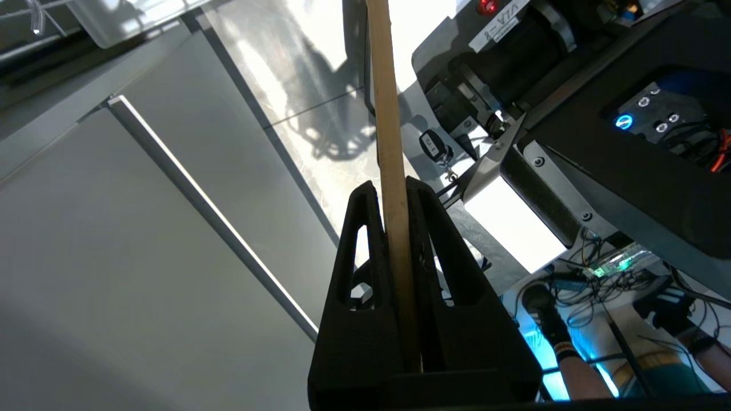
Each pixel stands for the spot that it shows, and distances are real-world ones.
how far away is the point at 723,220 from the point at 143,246 That's roughly 41.7 centimetres.
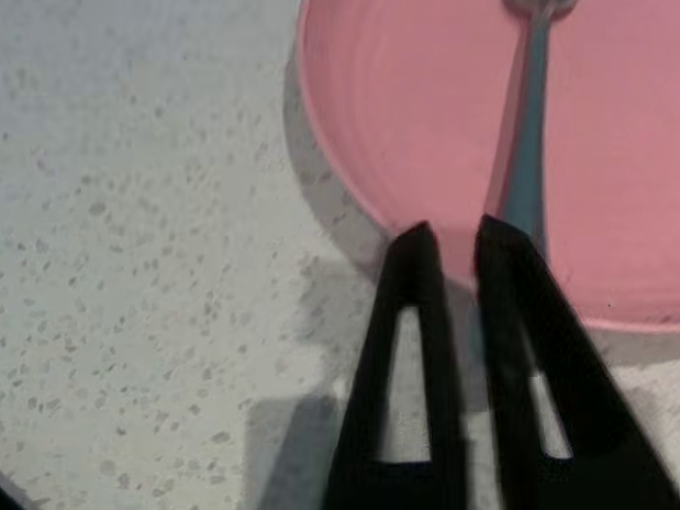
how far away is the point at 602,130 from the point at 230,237 That's roughly 12.6 centimetres.
